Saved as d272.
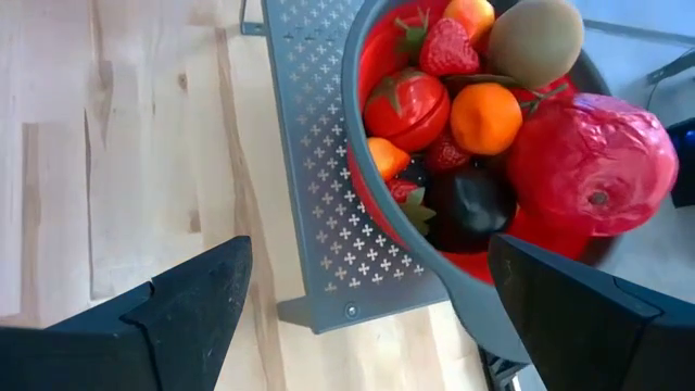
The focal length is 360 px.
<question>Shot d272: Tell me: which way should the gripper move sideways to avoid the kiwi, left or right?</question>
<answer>left</answer>
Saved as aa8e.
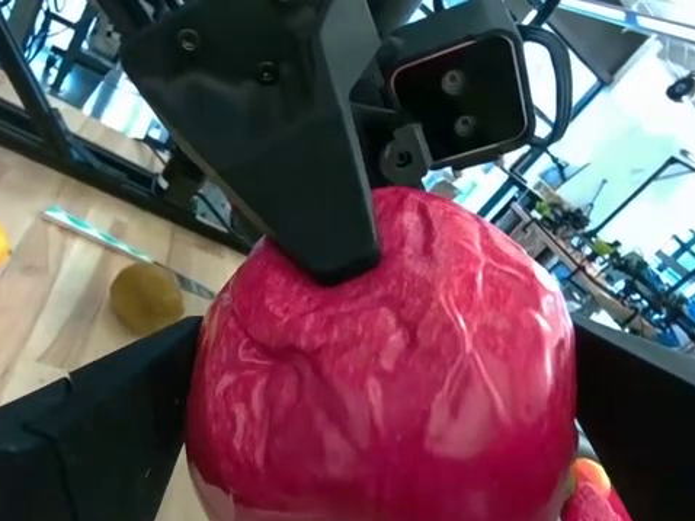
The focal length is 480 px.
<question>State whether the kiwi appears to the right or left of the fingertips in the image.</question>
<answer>left</answer>
